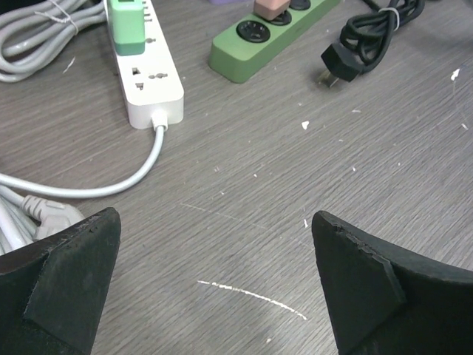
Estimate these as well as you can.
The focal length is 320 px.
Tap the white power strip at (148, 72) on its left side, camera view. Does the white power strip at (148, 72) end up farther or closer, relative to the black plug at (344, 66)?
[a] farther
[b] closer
[b] closer

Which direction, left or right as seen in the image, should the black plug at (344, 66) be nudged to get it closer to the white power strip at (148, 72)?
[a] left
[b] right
[a] left

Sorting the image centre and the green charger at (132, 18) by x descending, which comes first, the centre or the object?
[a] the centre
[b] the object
[a] the centre

